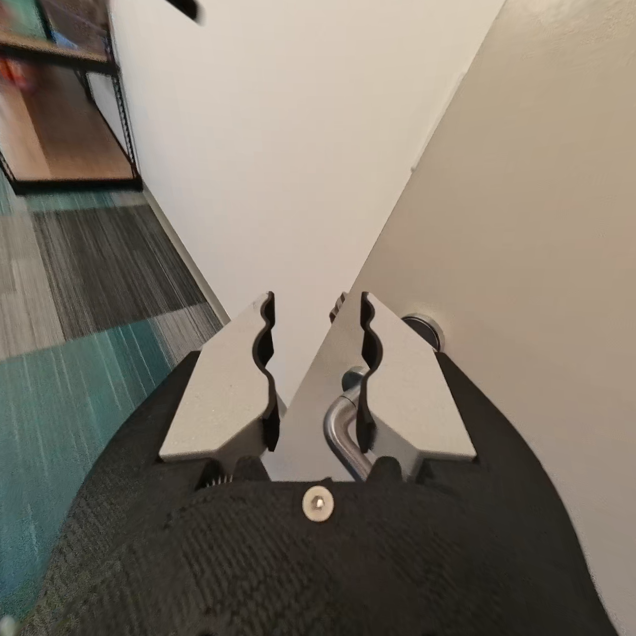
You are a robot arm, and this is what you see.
Operator: which one is more distant the surface at (32, 254) or the surface at (201, 595)
Robot: surface at (32, 254)
Operator: What depth does the camera see the surface at (528, 506) at? (Unit: cm) Digits only.
Robot: 5
Operator: What depth does the camera see the surface at (496, 194) at? (Unit: cm) Digits only.
Robot: 14
Operator: How much more remote from the camera is the surface at (32, 549) than the surface at (429, 330)? (Unit: cm) Digits only.
Robot: 53
Operator: Find the distance between the surface at (496, 194) and the surface at (528, 506). (Unit: cm) Digits only.
Robot: 15
